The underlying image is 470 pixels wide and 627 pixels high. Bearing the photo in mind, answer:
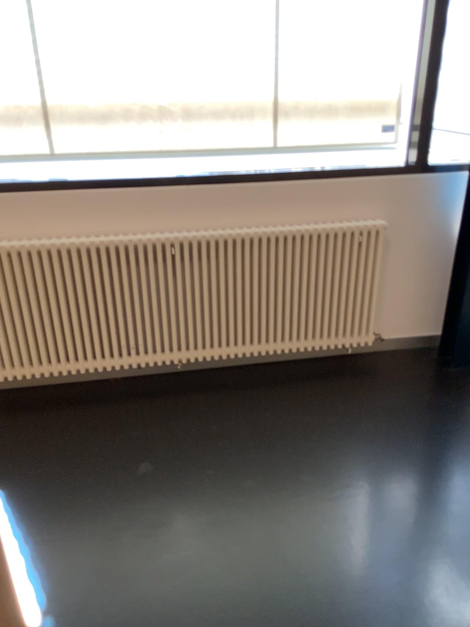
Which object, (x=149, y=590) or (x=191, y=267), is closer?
(x=149, y=590)

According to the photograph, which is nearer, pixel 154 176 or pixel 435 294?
pixel 154 176

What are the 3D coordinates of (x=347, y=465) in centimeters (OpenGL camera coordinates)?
(50, -70, -226)

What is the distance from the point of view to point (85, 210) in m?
2.59

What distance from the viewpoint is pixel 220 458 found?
7.64 feet

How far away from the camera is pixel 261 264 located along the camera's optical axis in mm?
2777

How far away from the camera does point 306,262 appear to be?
111 inches

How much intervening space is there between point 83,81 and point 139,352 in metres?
1.42

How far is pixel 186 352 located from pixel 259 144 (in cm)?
122

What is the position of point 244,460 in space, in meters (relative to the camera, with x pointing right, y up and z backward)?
(0.05, -0.69, -2.31)

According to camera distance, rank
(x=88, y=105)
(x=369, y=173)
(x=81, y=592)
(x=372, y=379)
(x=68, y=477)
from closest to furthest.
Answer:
(x=81, y=592)
(x=68, y=477)
(x=88, y=105)
(x=369, y=173)
(x=372, y=379)

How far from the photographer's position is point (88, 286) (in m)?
2.65

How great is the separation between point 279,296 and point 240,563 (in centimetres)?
145

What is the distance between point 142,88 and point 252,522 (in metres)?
2.06

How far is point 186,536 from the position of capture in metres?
1.92

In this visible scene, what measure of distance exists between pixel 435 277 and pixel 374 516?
164 centimetres

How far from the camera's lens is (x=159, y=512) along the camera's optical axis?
204 centimetres

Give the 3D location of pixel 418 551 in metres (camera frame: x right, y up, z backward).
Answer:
(0.66, -0.88, -1.84)

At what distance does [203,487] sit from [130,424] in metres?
0.62

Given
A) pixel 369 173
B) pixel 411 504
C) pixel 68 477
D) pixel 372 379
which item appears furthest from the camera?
pixel 372 379

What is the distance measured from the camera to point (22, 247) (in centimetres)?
247

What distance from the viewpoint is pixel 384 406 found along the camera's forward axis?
268 cm

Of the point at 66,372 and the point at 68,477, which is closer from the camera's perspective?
the point at 68,477
